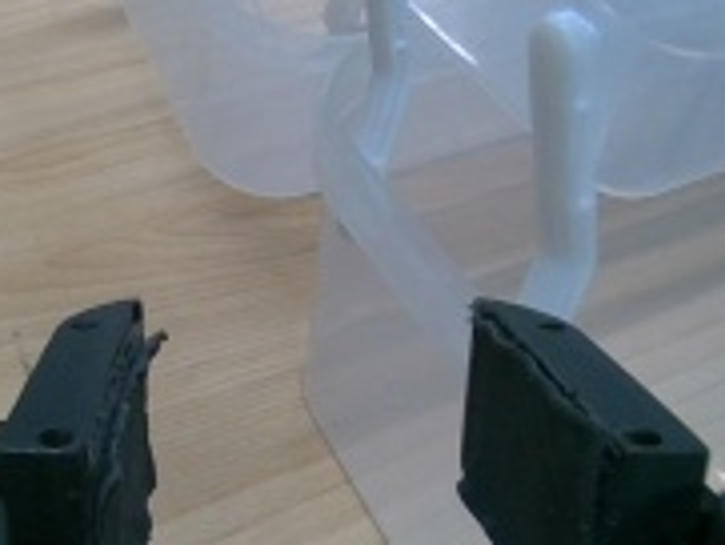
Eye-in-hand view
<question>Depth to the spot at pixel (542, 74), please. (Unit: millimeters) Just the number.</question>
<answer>145</answer>
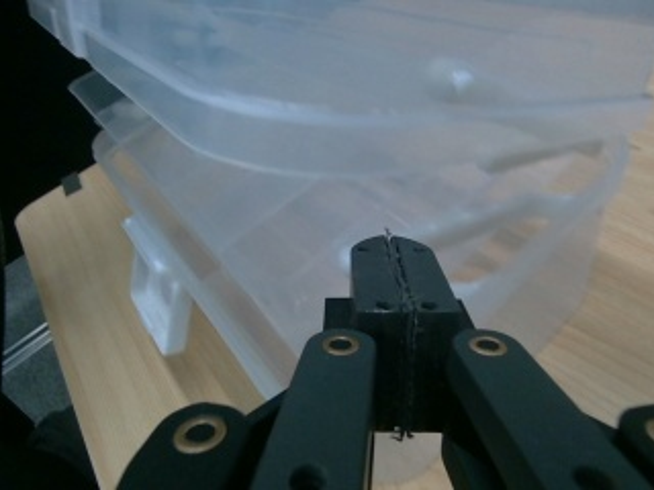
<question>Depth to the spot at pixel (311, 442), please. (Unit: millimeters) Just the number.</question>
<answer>53</answer>
